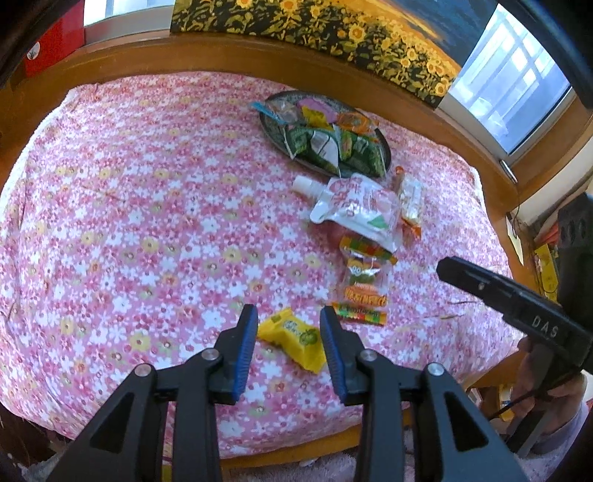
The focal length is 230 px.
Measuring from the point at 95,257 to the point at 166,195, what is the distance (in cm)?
7.4

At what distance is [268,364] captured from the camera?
0.12 meters

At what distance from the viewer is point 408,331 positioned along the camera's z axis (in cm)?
15.2

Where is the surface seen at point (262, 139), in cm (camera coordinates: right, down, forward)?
(-2.7, -12.0, 21.9)

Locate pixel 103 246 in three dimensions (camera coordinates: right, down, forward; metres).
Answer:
(-0.131, -0.005, 0.123)

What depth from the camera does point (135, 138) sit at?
6.92 inches

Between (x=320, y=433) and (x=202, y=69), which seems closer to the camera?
(x=320, y=433)

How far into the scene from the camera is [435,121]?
304 millimetres

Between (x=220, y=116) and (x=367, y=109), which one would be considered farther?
(x=367, y=109)

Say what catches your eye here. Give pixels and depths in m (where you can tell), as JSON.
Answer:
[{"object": "orange cracker pack", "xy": [409, 197], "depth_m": 0.224}, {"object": "dark plate", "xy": [270, 126], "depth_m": 0.220}, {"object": "small yellow candy packet", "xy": [296, 336], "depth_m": 0.121}, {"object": "white-pink spout pouch", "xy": [355, 208], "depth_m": 0.166}, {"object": "clear gummy bag", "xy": [363, 274]}, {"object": "pink flowered cloth", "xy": [148, 223], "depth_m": 0.145}]

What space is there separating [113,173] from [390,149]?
0.35 metres

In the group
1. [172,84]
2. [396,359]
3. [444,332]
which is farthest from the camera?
[172,84]

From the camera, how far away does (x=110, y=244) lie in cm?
12.6

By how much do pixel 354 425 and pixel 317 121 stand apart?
28.4 cm

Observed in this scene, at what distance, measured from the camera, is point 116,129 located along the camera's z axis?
0.17 meters

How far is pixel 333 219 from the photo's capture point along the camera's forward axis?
0.538 feet

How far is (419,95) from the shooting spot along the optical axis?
0.968 ft

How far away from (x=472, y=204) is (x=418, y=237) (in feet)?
0.95
